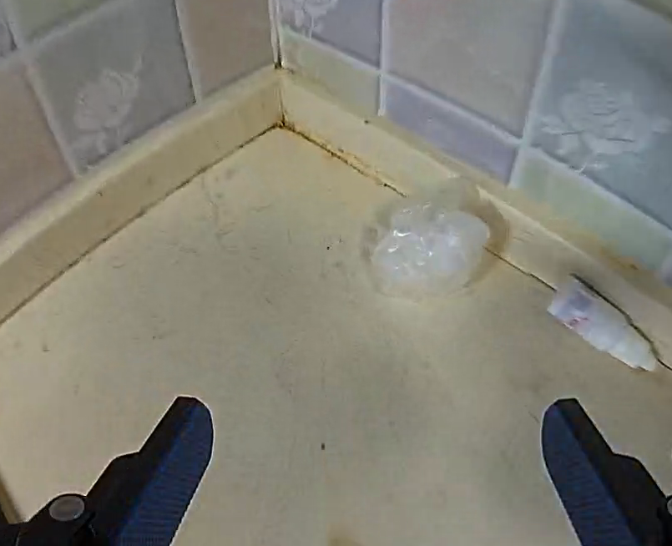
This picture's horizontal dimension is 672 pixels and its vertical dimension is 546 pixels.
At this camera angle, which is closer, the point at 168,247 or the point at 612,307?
the point at 612,307

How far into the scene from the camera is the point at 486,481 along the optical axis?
237 mm

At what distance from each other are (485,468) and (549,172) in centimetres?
15.9

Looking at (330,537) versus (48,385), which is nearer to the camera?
(330,537)

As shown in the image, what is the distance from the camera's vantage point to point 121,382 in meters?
0.275

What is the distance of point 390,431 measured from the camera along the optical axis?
0.256 meters

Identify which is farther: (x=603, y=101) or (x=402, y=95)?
(x=402, y=95)

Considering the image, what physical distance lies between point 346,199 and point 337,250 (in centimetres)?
4.4

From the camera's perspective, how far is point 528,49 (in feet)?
0.711

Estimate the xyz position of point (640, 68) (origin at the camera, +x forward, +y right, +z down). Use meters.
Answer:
(0.181, 0.130, -0.089)

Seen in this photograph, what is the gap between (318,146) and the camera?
38.0cm

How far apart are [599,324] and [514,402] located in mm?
65

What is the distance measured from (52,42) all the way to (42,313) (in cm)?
17.2

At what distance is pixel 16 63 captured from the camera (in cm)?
23.4

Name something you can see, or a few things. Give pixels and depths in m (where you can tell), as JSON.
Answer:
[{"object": "small white dropper bottle", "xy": [602, 321], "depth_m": 0.256}, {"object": "crumpled clear plastic wad", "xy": [426, 249]}]

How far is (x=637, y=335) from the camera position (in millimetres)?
253

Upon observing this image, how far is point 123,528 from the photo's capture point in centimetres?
7.4

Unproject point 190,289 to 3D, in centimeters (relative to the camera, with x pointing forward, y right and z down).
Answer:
(31.2, -9.1, 1.0)
